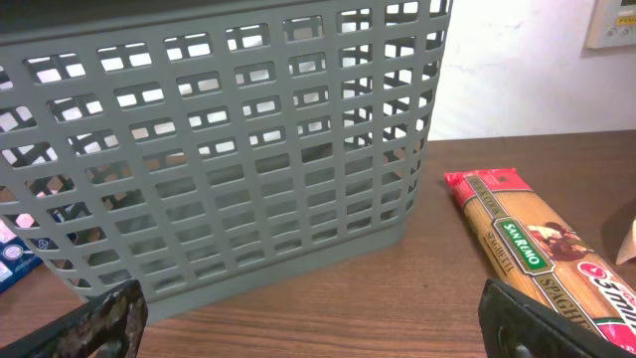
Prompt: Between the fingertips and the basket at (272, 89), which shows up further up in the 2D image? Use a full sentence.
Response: The basket at (272, 89) is further up in the 2D image.

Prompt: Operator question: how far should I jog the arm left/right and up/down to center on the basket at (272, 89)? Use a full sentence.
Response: To face the basket head-on, the hand should translate 30 millimetres to the left and 35 millimetres up.

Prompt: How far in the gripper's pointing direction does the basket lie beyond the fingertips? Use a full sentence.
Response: In the pointing direction, the distance still to close between the jaws and the basket is 151 millimetres.

